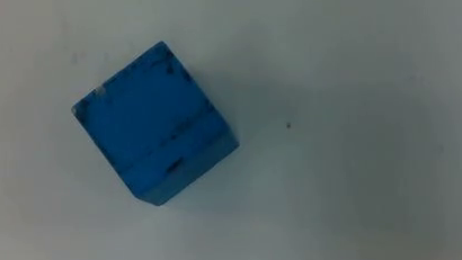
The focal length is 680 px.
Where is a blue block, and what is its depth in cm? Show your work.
Position in the image: (153, 124)
Opposite edges: (116, 74), (195, 180)
Size in pixels = √((195 - 116)² + (180 - 74)²) = 132 px
True size ≈ 6.1 cm
Depth = focal length × true size / size in pixels = 680 × 6.1 / 132 = 31.4 cm
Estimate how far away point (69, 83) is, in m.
0.34
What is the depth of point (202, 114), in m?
0.28
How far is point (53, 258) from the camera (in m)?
0.33
